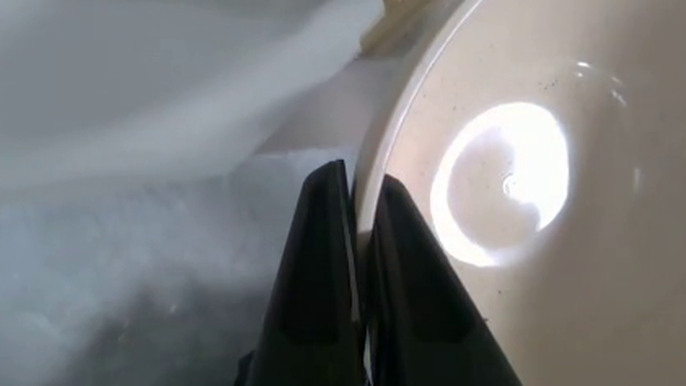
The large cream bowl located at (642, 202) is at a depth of 17.6 cm.
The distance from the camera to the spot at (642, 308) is 17.2 cm.
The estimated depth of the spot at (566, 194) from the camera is 17.9 cm.
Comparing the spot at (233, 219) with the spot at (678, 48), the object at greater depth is the spot at (233, 219).
